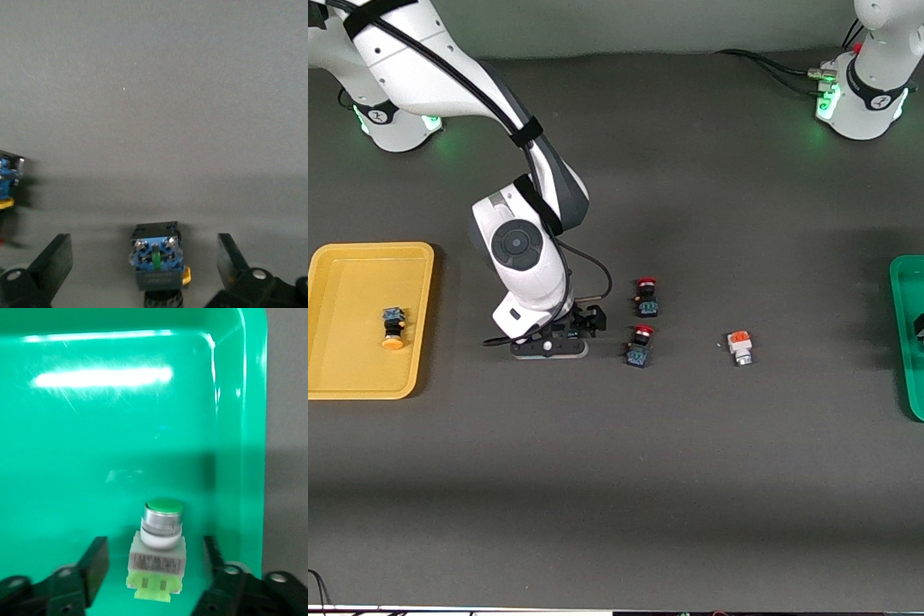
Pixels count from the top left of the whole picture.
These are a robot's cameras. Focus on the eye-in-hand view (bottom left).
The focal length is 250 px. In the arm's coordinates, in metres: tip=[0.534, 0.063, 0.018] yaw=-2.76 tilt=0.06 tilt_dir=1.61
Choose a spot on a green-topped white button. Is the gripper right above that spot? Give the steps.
Green-topped white button: at (160, 532)
Going straight down, the gripper lands at: (155, 558)
Offset right in the image ≈ 0.003 m
Offset up in the image ≈ 0.019 m
Image right, in the arm's axes = (cos(yaw), sin(yaw)) = (cos(-2.76), sin(-2.76)) = (-0.928, -0.372)
Image up, in the arm's axes = (-sin(yaw), cos(yaw)) = (0.372, -0.928)
Move = offset right · image right + offset up · image up = 0.003 · (-0.928, -0.372) + 0.019 · (0.372, -0.928) = (0.004, -0.019) m
New position = tip + move = (0.534, 0.063) + (0.004, -0.019) = (0.538, 0.044) m
Length of the move = √(0.004² + (-0.019)²) = 0.019 m
Lined up (within 0.02 m)? 0.019 < 0.02, so yes
